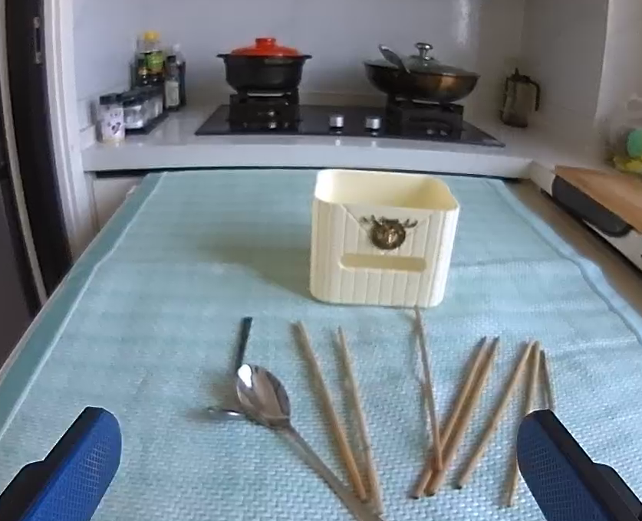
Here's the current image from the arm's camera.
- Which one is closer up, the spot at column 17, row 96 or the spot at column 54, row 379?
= spot at column 54, row 379
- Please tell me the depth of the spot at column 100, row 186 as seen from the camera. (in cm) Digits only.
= 99.3
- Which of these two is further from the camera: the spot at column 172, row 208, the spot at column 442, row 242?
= spot at column 172, row 208
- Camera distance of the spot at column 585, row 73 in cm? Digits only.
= 108.0
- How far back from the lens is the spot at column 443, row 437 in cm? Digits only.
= 36.7
